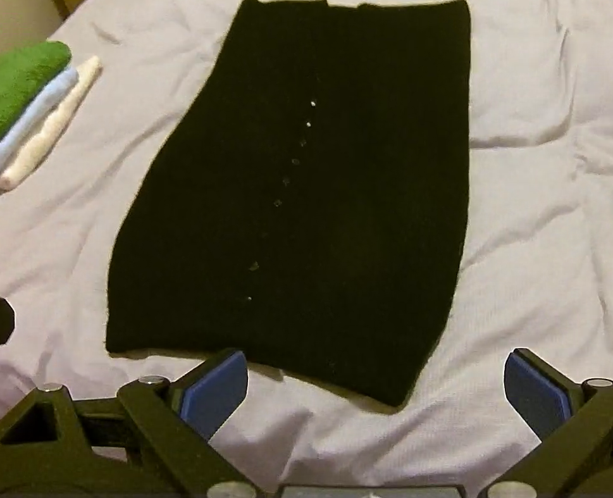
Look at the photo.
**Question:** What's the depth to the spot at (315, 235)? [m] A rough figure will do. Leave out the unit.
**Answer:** 0.50

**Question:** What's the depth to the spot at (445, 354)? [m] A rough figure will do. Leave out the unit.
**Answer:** 0.40

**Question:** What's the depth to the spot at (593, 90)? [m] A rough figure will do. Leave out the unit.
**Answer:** 0.53

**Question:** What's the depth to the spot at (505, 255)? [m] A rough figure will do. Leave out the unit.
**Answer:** 0.44

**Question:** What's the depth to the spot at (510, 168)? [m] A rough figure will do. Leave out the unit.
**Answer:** 0.50

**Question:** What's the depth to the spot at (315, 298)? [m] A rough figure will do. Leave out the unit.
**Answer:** 0.46

